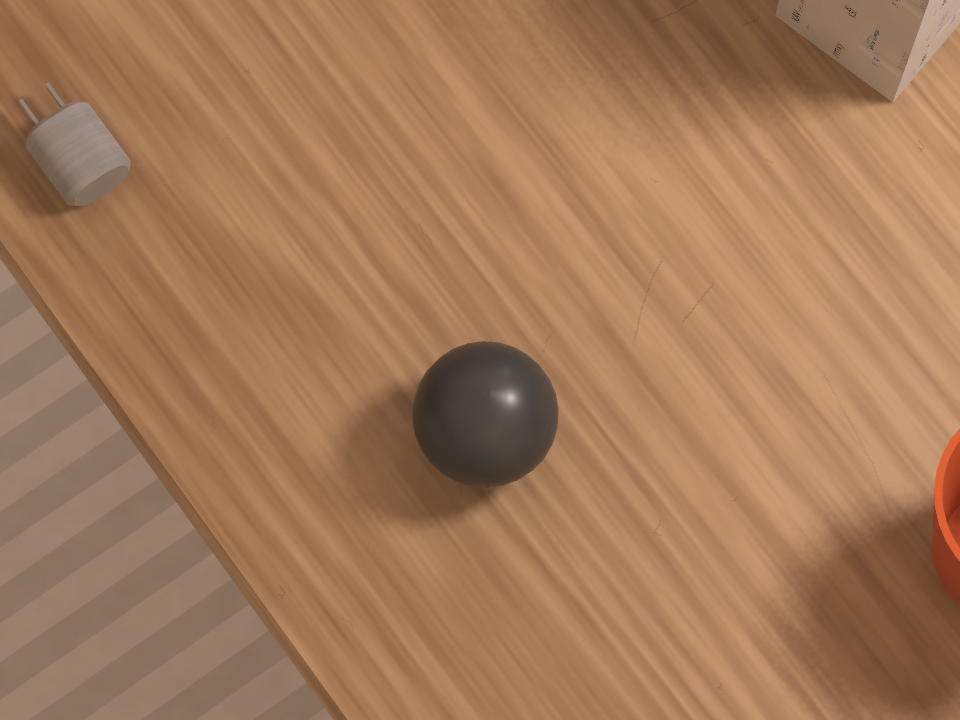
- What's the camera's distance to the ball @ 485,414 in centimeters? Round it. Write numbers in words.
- One hundred thirteen centimetres.
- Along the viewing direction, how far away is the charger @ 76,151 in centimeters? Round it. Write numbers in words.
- One hundred nineteen centimetres.
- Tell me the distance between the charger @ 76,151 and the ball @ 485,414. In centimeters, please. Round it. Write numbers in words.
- Twenty centimetres.
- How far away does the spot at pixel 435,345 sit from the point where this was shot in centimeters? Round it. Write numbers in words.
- One hundred twenty centimetres.
